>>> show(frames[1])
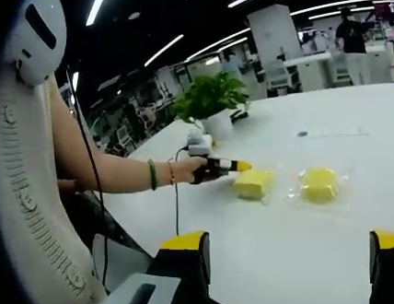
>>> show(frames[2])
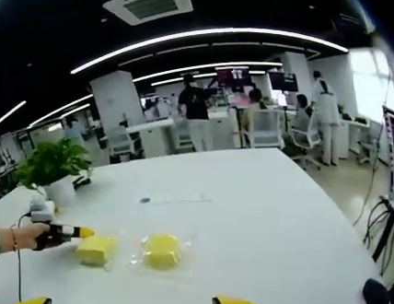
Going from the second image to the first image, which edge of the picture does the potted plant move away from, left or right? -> left
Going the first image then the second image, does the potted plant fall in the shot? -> yes
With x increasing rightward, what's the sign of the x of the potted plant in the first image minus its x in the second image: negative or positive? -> positive
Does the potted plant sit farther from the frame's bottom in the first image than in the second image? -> yes
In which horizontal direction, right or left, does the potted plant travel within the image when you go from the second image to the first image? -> right
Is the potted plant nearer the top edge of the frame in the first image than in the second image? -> yes
